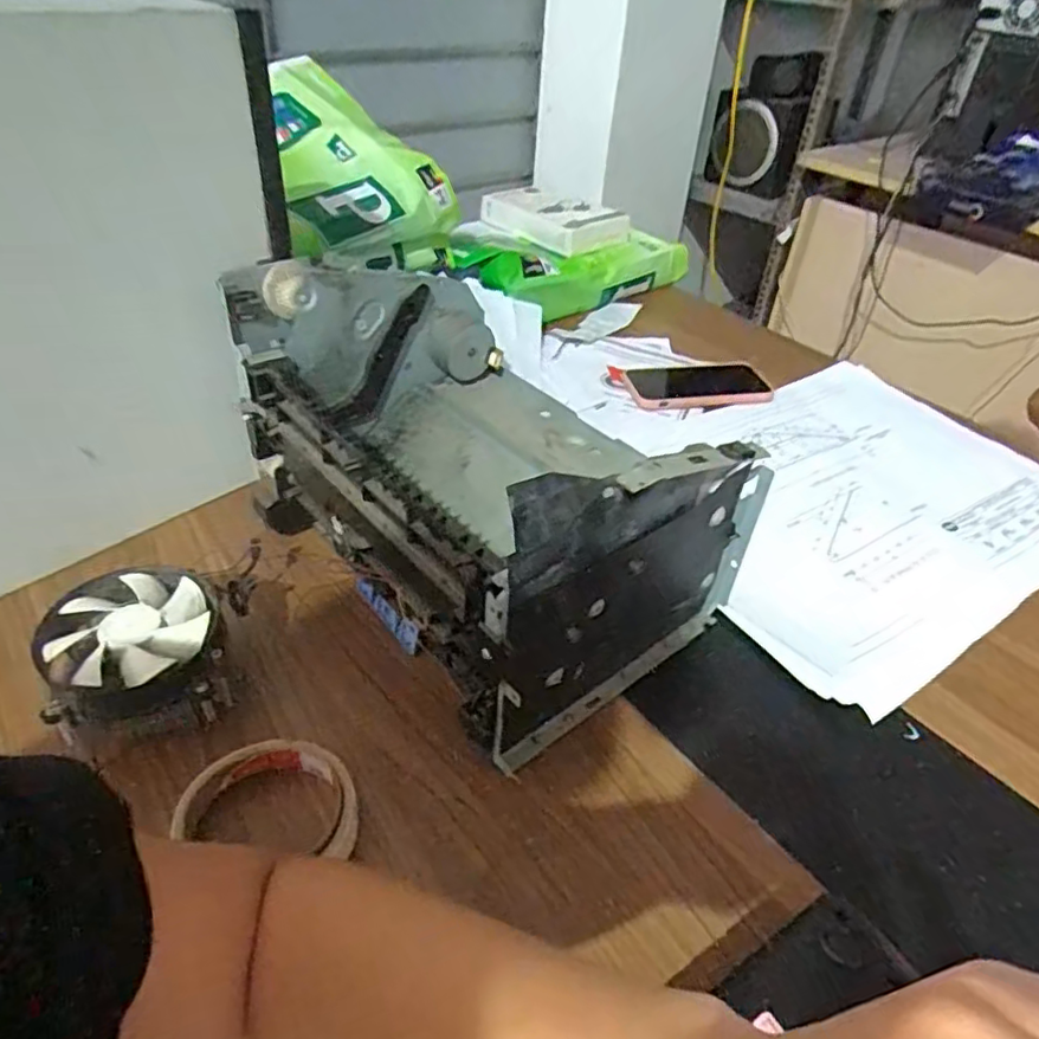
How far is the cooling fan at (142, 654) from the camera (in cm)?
41.9
